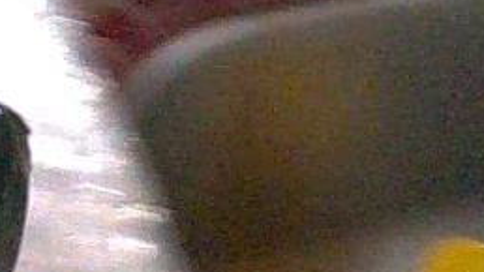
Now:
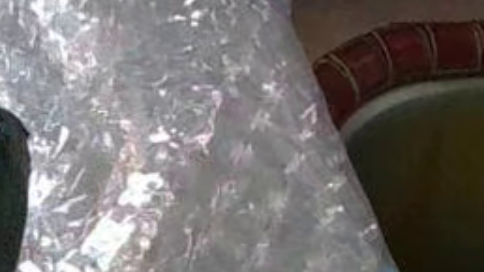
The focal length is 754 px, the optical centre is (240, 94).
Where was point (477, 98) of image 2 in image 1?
[287, 33]
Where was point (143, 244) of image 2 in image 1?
out of view
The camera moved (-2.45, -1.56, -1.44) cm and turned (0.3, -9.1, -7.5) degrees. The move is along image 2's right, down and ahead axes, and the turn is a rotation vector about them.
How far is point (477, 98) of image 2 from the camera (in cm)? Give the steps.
Same point in image 1: (287, 33)
Lens distortion: small
With the camera's turn undone = (287, 33) rotated by (-0.3, 9.1, 7.5) degrees = (417, 50)
Parallax in x = 417 - 477 = -60 px
Pixels from centre = 417 - 240 = 177 px
Depth = (focal length × move right - pixels from centre × move ahead) / parallax = (754 × (-2.45) - 177 × (-1.44)) / (-60) = (-1847.3 - (-254.88)) / (-60) = -1592.42 / (-60) = 26.5 cm
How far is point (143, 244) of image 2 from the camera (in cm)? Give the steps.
Same point in image 1: out of view, so can't triangulate
Estimated depth ≈ 13.8 cm
